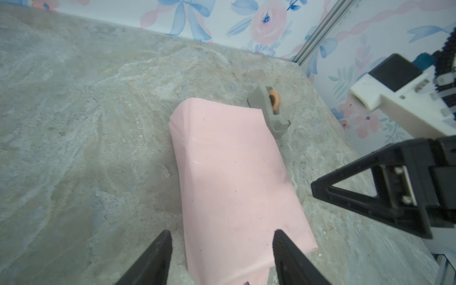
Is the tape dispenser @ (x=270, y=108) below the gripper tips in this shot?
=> No
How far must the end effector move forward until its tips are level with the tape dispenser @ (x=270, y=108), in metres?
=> Roughly 0.294 metres
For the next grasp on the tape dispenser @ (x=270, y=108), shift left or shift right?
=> Right
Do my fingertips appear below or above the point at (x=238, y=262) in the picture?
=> Above
